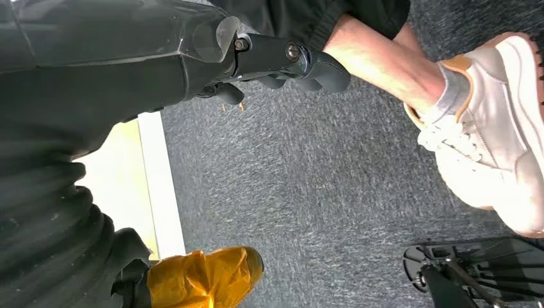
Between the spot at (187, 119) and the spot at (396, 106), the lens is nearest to the spot at (396, 106).
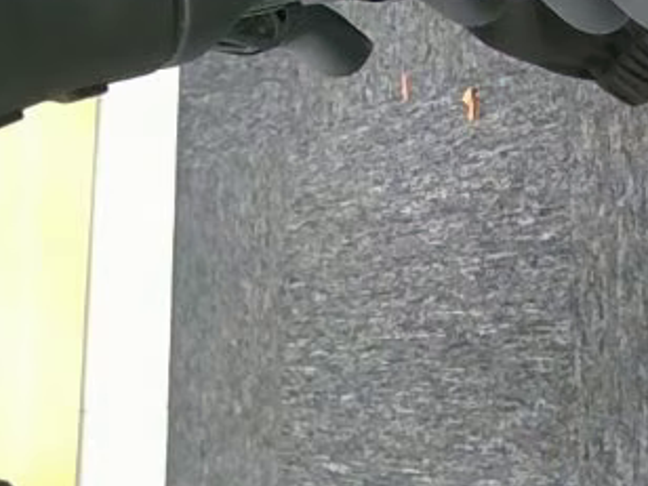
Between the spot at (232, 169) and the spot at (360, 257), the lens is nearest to the spot at (360, 257).
